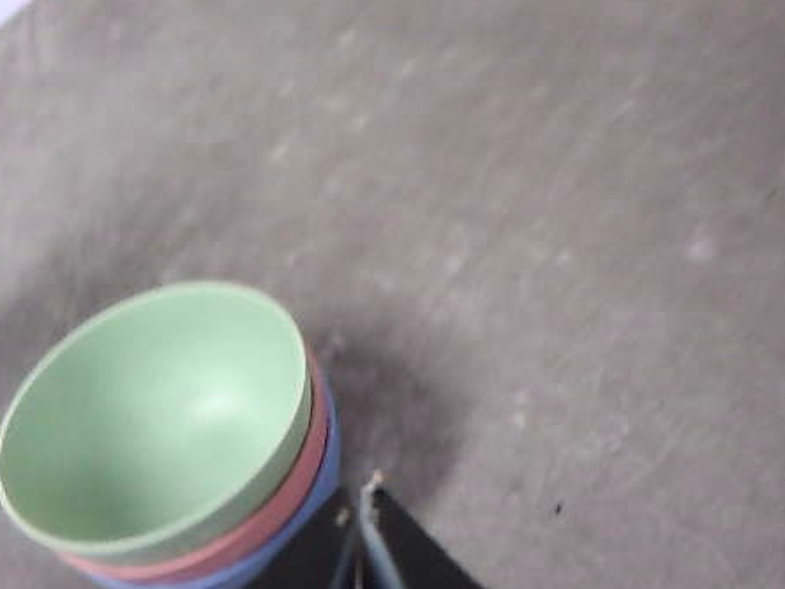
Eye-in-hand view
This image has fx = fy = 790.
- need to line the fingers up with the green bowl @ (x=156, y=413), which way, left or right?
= left
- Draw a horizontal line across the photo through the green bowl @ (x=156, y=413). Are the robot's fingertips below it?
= yes
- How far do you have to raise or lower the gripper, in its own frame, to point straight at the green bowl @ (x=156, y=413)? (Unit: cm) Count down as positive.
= 12.2
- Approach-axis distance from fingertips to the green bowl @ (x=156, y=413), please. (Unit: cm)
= 29.0
